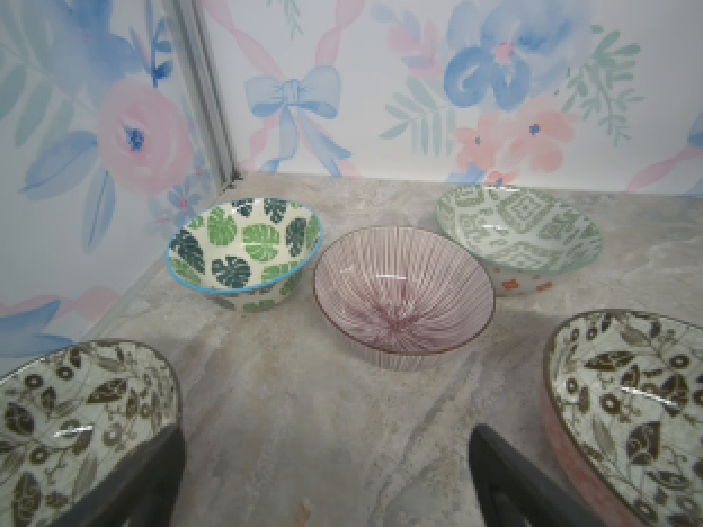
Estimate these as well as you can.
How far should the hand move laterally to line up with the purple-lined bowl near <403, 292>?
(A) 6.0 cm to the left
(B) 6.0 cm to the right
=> B
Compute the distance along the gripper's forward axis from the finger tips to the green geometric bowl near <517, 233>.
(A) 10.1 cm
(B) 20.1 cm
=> B
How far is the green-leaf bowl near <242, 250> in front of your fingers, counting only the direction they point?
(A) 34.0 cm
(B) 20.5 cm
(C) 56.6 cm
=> B
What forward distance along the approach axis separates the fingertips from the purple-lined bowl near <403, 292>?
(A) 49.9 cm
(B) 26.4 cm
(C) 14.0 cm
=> C
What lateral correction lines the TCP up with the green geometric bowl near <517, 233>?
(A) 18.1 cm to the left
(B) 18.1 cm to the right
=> B
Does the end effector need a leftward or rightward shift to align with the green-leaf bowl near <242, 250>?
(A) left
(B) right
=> A
